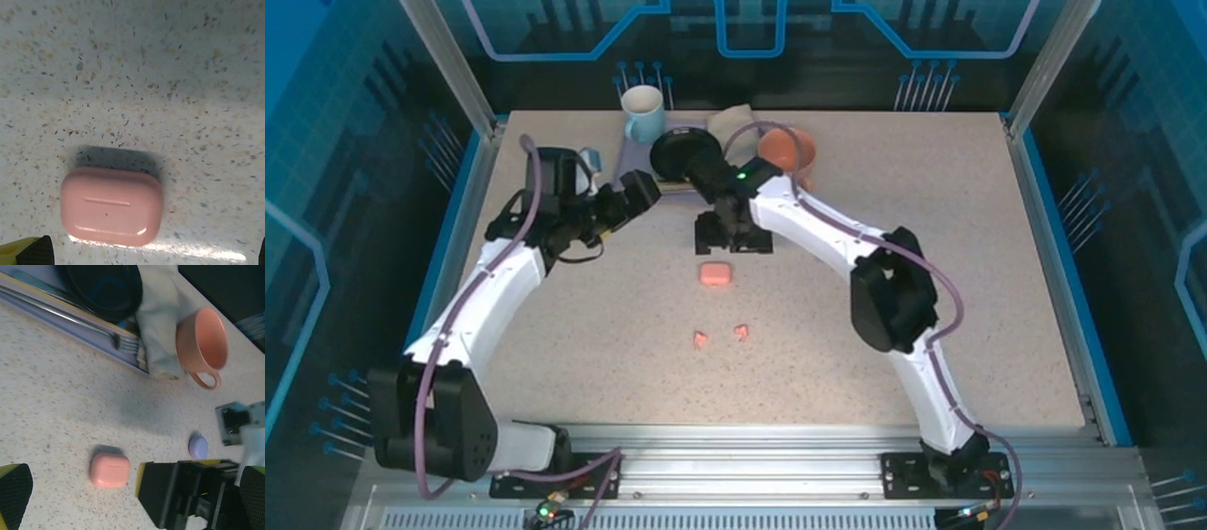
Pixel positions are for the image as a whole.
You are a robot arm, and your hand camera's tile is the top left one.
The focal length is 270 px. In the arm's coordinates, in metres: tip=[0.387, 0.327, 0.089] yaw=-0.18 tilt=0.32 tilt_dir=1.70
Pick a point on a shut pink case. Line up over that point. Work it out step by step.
Shut pink case: at (111, 206)
Spot straight below the gripper: (165, 193)
Gap right in the picture ≈ -0.030 m
Gap up in the picture ≈ -0.004 m
Picture right, in the arm's axes = (cos(yaw), sin(yaw)) = (cos(-0.18), sin(-0.18)) = (0.984, -0.179)
Picture up, in the arm's axes = (-sin(yaw), cos(yaw)) = (0.179, 0.984)
Move = gap right × picture right + gap up × picture up = -0.030 × (0.984, -0.179) + (-0.004) × (0.179, 0.984) = (-0.030, 0.001) m
Target = tip + move = (0.387, 0.327) + (-0.030, 0.001) = (0.357, 0.328) m
Length of the move = √((-0.030)² + 0.001²) = 0.030 m
Lined up already (within 0.02 m)? 0.030 ≥ 0.02, so no
